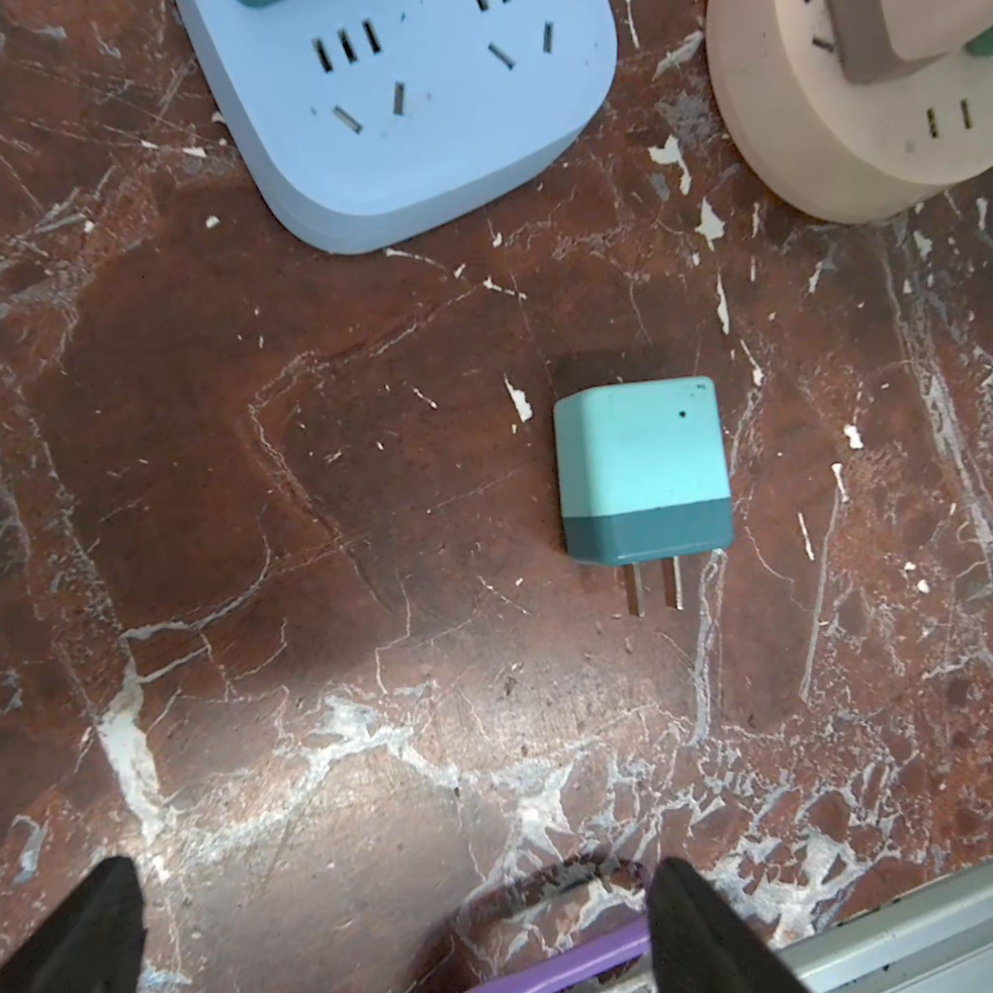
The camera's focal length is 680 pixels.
<question>For someone facing the camera, would it be right to tell them the plug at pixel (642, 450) is on their left compared to the power strip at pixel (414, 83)?
[A] yes
[B] no</question>
<answer>A</answer>
<question>If the items were listed from top to bottom as they appear in the image, would the power strip come before the plug?
[A] yes
[B] no</question>
<answer>A</answer>
<question>If I tell the robot to shift its gripper rightward in the camera frame, will that help it reach the plug?
[A] yes
[B] no</question>
<answer>A</answer>
